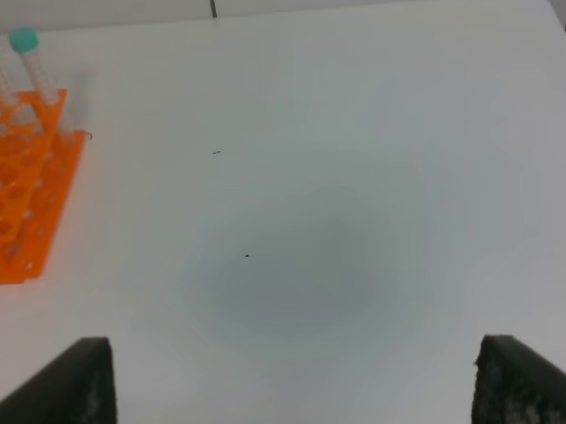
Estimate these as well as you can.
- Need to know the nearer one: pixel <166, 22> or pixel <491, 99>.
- pixel <491, 99>
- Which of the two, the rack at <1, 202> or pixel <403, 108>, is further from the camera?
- pixel <403, 108>
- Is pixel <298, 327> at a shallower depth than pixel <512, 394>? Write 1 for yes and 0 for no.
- 0
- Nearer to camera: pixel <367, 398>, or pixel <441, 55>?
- pixel <367, 398>
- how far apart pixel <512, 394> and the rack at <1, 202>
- ~42.5 cm
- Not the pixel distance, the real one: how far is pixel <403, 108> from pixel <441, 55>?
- ~9.2 cm
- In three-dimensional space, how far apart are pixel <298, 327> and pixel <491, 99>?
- ~30.1 cm
